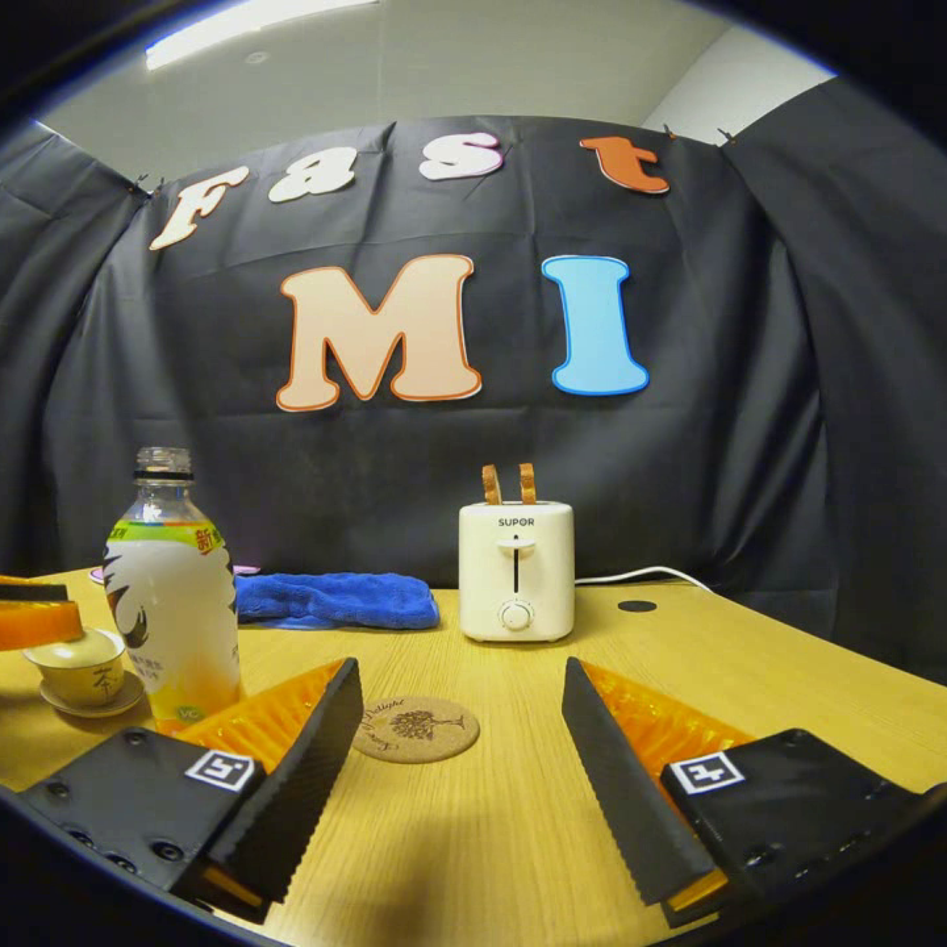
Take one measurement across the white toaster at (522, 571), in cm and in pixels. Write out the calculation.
True size ≈ 13.3 cm
Endpoints: (459, 571), (574, 571)
Size in pixels = 574 - 459 = 115 px
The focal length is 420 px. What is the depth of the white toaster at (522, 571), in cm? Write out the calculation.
Depth = focal length · true size / size in pixels = 420 · 13.3 / 115 = 48.6 cm
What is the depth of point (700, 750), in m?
0.079
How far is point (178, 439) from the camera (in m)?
0.849
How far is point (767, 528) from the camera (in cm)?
76.9
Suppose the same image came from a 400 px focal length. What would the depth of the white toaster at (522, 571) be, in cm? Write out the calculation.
Depth = focal length · true size / size in pixels = 400 · 13.3 / 115 = 46.3 cm
